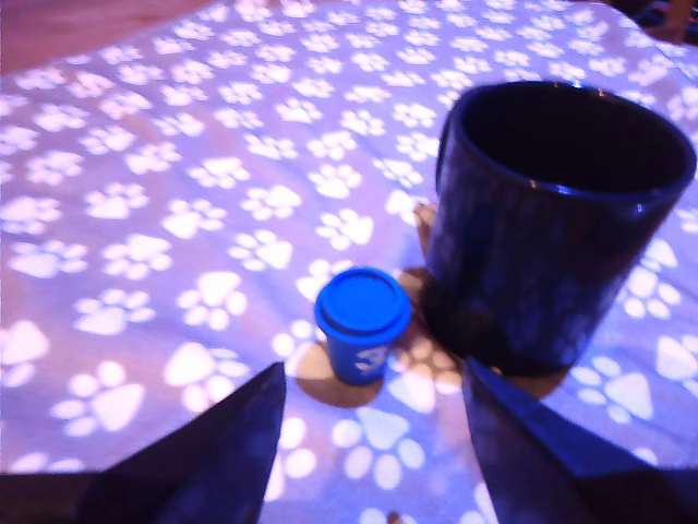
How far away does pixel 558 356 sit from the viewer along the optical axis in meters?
0.20

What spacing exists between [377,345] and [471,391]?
6.3 cm

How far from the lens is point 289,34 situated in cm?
46.4

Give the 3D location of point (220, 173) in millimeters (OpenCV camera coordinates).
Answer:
(-82, -58, 306)

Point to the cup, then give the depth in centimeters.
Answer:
(551,229), 15.7 centimeters

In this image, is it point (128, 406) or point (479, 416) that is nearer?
point (479, 416)

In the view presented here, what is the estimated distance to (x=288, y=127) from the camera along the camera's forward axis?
348mm

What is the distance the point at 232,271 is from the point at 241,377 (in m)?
0.06

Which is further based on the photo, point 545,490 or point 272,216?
point 272,216

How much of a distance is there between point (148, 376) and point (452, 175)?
5.69 inches

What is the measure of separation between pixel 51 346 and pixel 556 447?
207mm

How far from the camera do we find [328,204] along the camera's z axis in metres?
0.29

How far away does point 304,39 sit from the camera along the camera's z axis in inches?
18.03

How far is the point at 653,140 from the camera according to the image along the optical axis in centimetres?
18.4

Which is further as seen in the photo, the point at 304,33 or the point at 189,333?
the point at 304,33

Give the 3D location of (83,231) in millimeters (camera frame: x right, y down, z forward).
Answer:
(-143, -18, 263)

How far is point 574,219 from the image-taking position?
15.2cm

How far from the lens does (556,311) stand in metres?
0.18

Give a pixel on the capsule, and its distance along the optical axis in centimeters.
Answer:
(362,323), 17.3 centimeters
